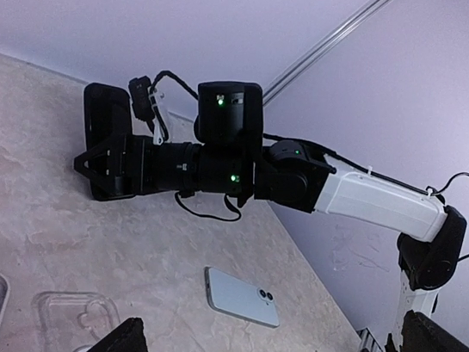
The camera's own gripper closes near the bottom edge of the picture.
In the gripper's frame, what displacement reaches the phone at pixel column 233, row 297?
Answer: left: 54 mm; down: 249 mm; forward: 249 mm
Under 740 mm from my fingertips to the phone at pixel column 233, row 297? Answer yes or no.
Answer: yes
